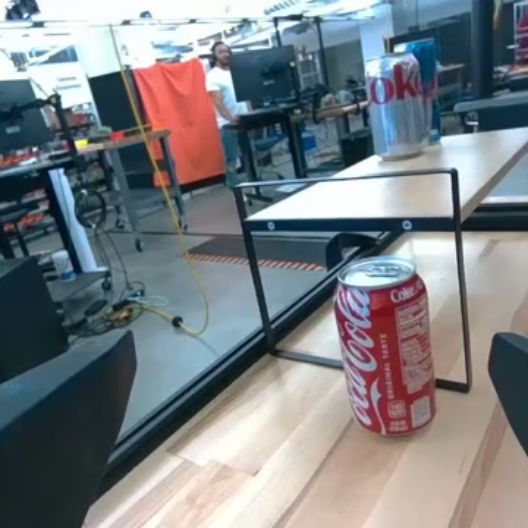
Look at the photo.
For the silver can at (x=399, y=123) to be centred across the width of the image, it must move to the left.
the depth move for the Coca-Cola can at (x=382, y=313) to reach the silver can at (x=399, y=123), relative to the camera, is farther
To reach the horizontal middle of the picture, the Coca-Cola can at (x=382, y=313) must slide left.
